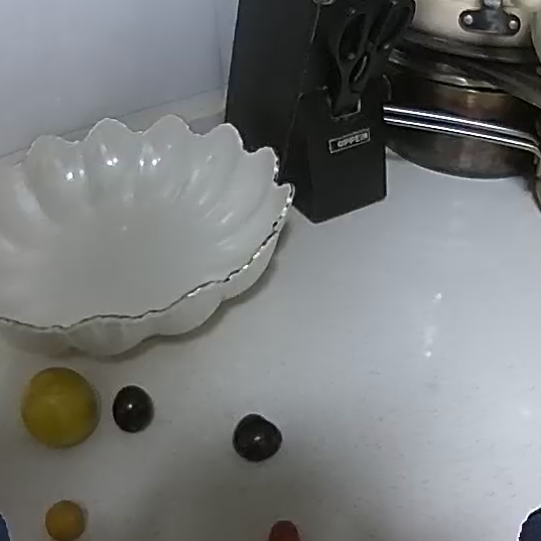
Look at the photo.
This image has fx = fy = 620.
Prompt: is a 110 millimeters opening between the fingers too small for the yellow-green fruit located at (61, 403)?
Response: No.

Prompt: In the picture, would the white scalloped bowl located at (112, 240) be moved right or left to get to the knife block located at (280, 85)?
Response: Right.

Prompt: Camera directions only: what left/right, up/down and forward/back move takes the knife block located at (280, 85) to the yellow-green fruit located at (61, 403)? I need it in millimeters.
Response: Left 133 millimeters, then down 239 millimeters, then back 126 millimeters.

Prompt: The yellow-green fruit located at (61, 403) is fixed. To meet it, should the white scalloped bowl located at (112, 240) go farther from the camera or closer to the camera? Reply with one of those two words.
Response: Closer.

